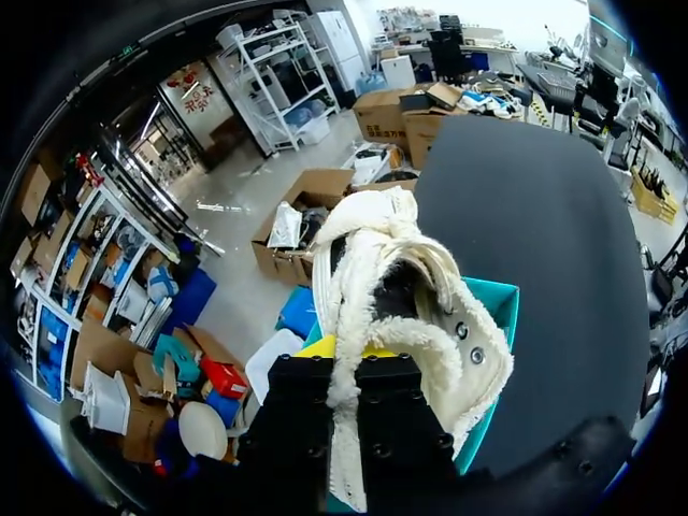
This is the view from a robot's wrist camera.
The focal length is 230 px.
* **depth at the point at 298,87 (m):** 2.5
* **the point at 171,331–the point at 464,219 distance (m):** 2.1
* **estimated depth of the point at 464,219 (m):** 0.4
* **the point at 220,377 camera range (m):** 1.0
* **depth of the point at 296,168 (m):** 2.5
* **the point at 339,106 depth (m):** 3.3
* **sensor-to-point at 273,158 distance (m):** 3.0
